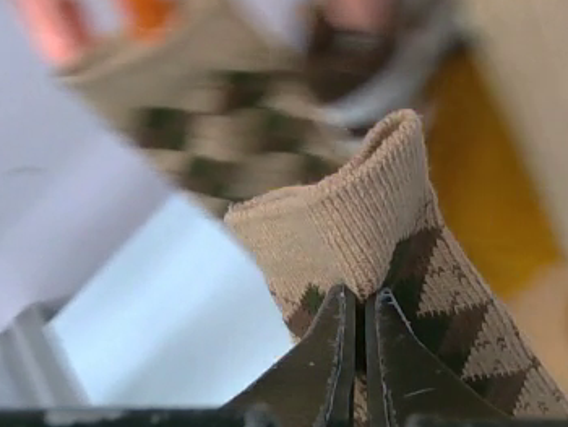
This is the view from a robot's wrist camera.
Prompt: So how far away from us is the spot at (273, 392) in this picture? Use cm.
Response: 9 centimeters

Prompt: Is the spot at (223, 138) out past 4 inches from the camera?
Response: yes

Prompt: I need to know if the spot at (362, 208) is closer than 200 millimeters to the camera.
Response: yes

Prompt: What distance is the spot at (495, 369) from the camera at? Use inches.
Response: 5 inches

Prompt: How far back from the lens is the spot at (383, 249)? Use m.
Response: 0.13 meters

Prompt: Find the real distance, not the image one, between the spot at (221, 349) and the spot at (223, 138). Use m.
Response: 0.36 meters

